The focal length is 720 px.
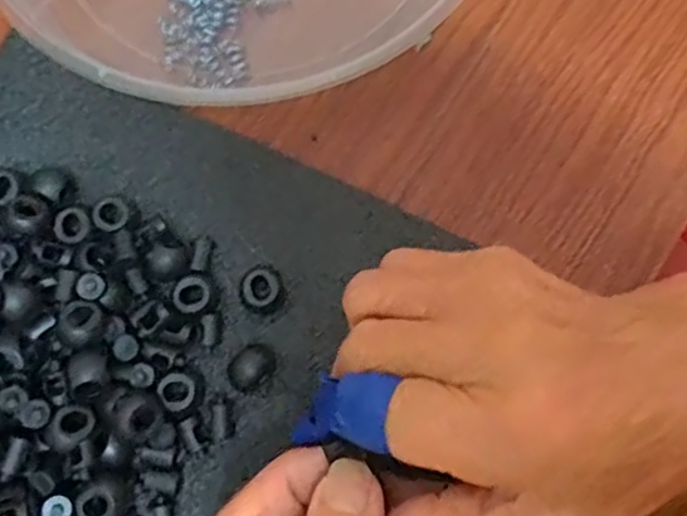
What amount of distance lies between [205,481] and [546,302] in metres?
0.15

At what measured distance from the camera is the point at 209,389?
27.6 centimetres

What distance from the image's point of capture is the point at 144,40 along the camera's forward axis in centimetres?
32.1

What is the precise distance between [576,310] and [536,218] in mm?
97

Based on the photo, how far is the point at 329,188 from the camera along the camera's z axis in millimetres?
294

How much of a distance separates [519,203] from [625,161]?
1.93 inches

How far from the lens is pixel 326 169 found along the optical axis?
304 mm

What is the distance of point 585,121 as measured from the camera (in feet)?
1.00

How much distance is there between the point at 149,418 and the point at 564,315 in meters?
0.15

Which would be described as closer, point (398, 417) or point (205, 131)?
point (398, 417)

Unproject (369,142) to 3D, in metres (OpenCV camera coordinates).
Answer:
(0.011, -0.049, 0.307)

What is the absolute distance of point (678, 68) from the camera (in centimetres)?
30.8

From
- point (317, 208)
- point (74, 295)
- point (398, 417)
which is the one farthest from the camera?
point (317, 208)

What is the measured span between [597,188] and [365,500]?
0.17 metres

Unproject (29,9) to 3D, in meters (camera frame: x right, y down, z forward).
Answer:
(-0.128, -0.101, 0.292)

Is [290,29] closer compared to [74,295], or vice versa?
[74,295]

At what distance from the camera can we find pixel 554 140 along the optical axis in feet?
1.00

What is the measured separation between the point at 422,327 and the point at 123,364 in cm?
12.5

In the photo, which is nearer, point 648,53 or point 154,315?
point 154,315

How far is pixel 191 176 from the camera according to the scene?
0.30m

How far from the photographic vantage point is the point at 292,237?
29.1 cm

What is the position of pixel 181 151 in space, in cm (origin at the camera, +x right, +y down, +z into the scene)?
(-6.7, -4.4, 29.9)

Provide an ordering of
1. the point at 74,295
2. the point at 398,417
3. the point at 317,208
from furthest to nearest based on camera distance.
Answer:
the point at 317,208 > the point at 74,295 > the point at 398,417
